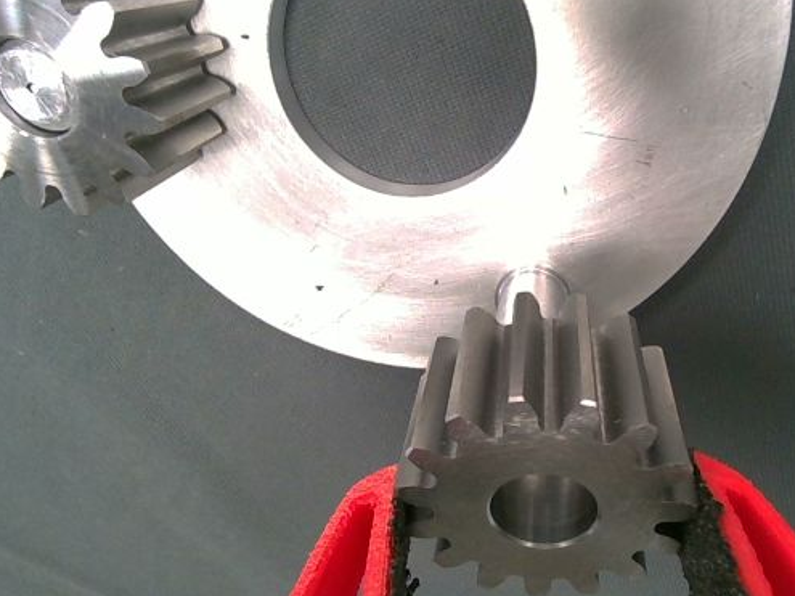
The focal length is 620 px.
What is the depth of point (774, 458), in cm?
16.5
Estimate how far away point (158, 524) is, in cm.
21.0
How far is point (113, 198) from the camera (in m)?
0.108
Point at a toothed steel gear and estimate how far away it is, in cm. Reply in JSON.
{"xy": [542, 471], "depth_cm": 8.1}
